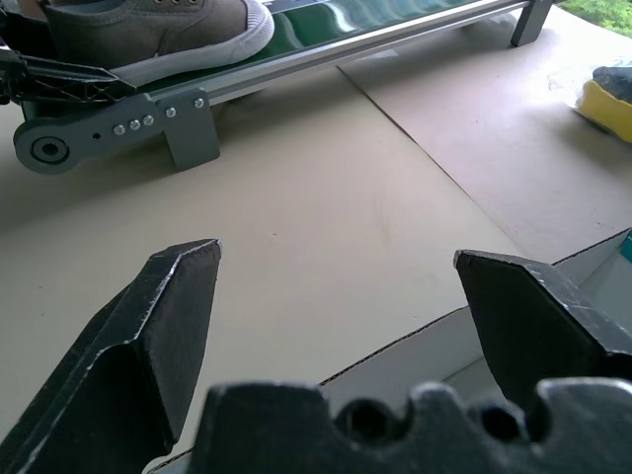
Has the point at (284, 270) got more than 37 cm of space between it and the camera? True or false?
false

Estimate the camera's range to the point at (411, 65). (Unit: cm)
47.3 cm

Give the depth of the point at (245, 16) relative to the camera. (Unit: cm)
31.7 cm

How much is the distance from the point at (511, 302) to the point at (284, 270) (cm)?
20.7 cm

